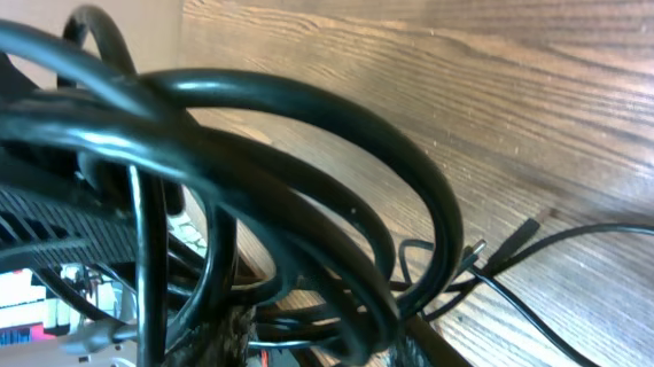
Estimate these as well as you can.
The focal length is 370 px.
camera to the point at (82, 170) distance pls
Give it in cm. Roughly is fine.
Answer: Approximately 7 cm.
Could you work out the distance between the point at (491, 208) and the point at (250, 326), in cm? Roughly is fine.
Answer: Approximately 21 cm.
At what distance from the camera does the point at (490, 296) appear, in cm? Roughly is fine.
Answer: Approximately 27 cm.
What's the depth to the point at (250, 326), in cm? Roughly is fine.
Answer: Approximately 10 cm.
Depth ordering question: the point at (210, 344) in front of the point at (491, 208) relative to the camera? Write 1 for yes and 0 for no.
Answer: 1
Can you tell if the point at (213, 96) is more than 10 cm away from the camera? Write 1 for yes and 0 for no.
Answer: 0
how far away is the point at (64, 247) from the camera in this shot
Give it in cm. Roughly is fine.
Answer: Approximately 8 cm.
